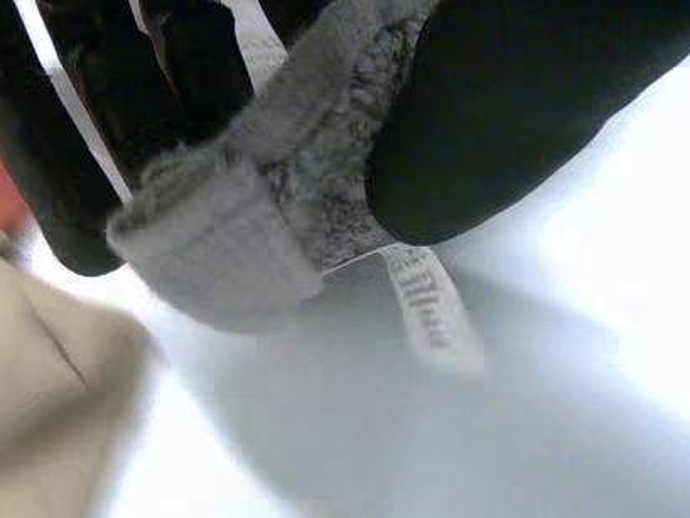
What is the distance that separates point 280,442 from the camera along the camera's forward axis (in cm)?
18.4

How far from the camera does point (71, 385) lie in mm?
195

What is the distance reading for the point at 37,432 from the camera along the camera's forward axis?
194 mm

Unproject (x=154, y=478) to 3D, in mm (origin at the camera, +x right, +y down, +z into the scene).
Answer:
(-56, 65, 190)

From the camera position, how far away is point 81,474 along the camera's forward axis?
196 millimetres

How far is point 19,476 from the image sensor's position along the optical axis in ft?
0.628

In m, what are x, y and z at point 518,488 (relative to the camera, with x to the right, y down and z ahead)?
(0.041, 0.055, 0.162)

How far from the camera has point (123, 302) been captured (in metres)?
0.235

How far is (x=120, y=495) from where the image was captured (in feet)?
0.626

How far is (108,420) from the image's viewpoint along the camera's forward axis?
0.666 feet

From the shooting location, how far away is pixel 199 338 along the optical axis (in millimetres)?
213

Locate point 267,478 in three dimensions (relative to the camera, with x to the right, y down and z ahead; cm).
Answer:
(-2.1, 5.9, 17.7)
